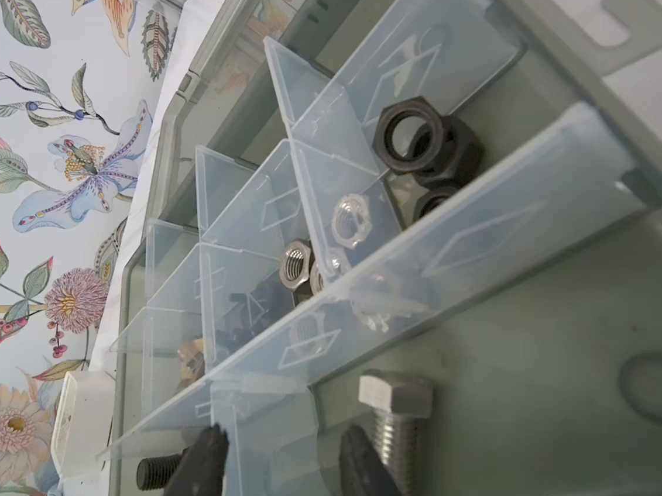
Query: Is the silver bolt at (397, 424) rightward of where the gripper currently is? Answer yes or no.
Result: Yes.
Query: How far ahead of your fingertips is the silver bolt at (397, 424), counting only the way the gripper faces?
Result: Around 2.8 cm.
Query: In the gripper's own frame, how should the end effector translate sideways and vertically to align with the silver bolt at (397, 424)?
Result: Right: 4.3 cm, down: 3.1 cm.
